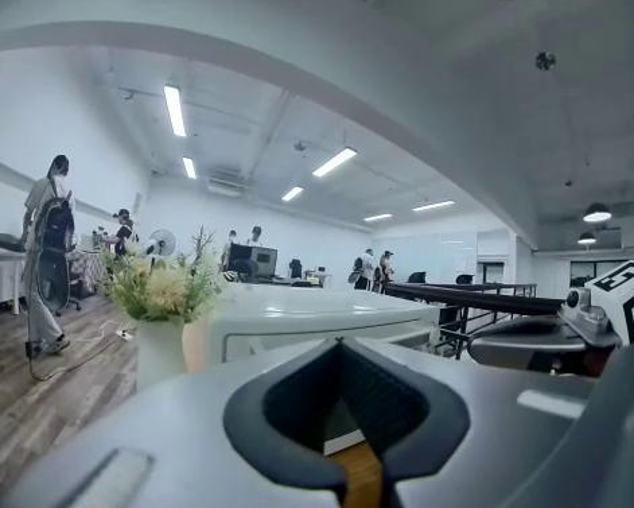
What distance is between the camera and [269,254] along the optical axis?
123.60 inches

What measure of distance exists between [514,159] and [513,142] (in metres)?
0.469

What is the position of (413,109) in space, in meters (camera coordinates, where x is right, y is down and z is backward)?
(0.747, -1.145, -1.269)

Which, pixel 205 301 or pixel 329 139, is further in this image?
pixel 329 139

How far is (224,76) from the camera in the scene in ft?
6.938

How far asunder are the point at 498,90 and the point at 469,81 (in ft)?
1.451

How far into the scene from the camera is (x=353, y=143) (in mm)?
3583

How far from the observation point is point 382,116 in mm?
1164

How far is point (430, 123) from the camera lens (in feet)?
4.455

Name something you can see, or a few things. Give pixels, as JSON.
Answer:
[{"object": "oven", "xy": [304, 310]}]

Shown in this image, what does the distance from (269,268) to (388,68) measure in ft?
9.450

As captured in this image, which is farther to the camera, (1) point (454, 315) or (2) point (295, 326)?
(1) point (454, 315)

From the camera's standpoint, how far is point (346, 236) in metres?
6.386

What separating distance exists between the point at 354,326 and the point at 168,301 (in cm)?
25.0

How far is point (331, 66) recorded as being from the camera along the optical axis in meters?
0.950

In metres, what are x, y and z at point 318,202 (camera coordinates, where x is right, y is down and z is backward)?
(0.026, -1.546, -5.998)

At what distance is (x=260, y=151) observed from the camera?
418.3cm

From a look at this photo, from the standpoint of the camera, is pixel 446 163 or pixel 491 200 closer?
pixel 446 163
